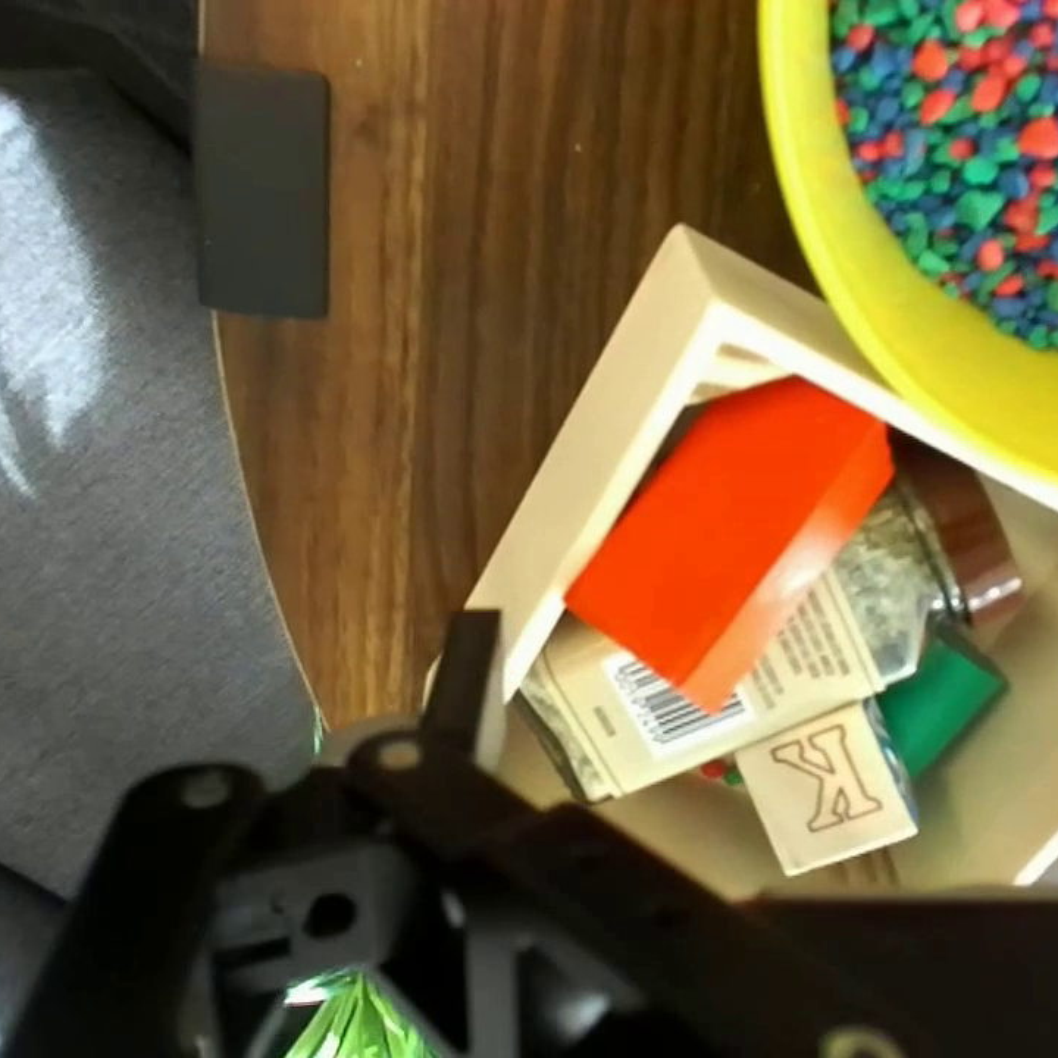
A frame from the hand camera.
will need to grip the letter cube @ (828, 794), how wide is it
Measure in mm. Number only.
33

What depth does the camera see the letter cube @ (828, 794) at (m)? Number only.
0.230

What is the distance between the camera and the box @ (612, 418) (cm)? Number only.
21.3

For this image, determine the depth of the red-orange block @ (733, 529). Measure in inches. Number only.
7.5

